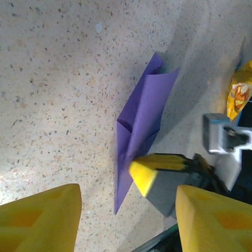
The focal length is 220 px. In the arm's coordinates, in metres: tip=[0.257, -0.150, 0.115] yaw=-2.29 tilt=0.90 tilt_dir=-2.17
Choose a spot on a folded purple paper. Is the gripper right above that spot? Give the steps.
Folded purple paper: pixel (142, 115)
Going straight down, the gripper lands at: (10, 127)
Gap right in the image ≈ 0.124 m
Gap up in the image ≈ -0.023 m, ignoring height (the point only appears above the landing spot because of the viewpoint)
Image right, in the arm's axes = (cos(yaw), sin(yaw)) = (cos(-2.29), sin(-2.29)) = (-0.659, -0.752)
Image up, in the arm's axes = (-sin(yaw), cos(yaw)) = (0.752, -0.659)
Move = gap right · image right + gap up · image up = 0.124 · (-0.659, -0.752) + (-0.023) · (0.752, -0.659) = (-0.099, -0.078) m
Target = tip + move = (0.257, -0.150) + (-0.099, -0.078) = (0.158, -0.228) m
Length of the move = √((-0.099)² + (-0.078)²) = 0.126 m
Lined up (within 0.02 m)? 0.126 ≥ 0.02, so no
